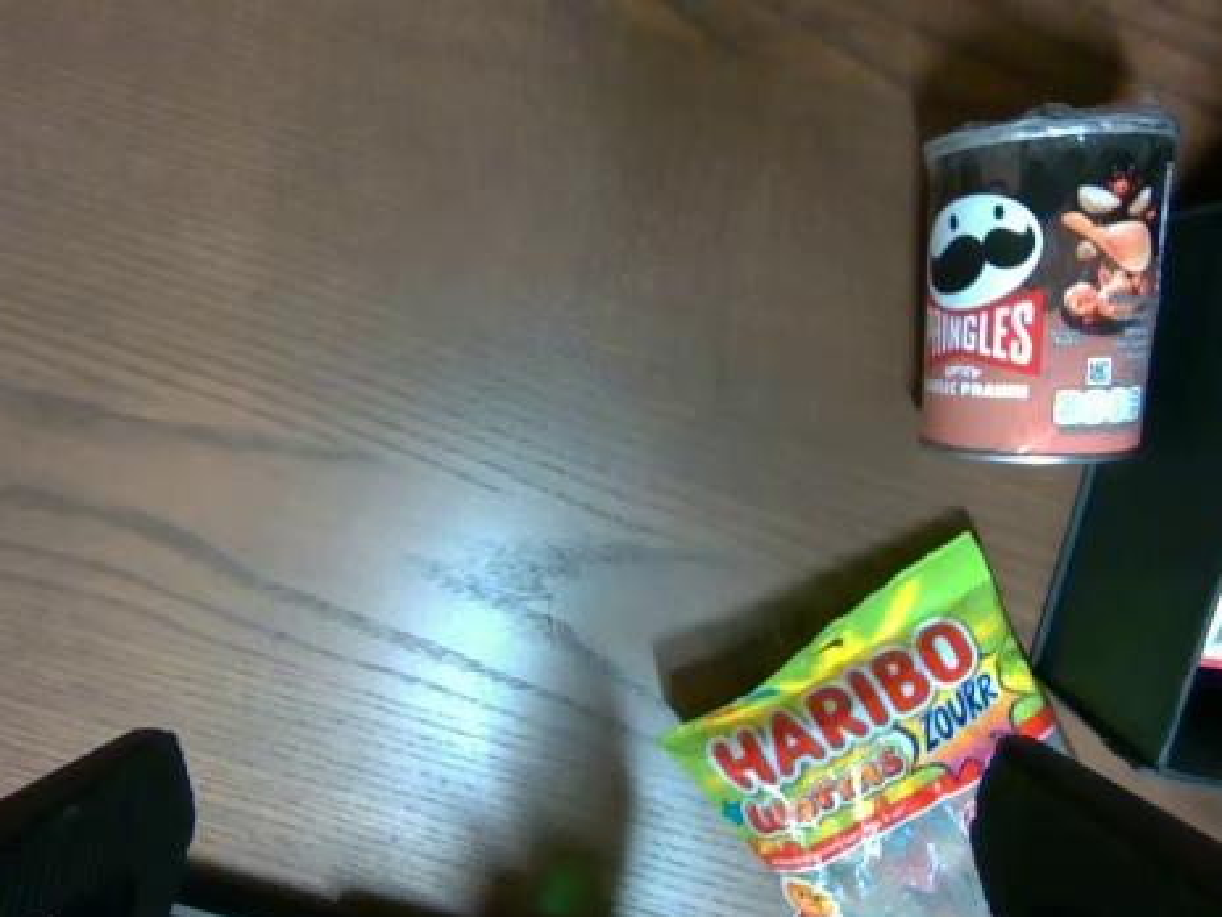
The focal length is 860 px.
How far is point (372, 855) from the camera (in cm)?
37.6
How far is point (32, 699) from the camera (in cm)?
37.1
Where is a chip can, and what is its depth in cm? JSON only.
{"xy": [1052, 183], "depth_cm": 24.6}
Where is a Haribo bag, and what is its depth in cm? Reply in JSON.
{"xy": [836, 762], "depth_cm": 32.4}
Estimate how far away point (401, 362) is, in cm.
33.3
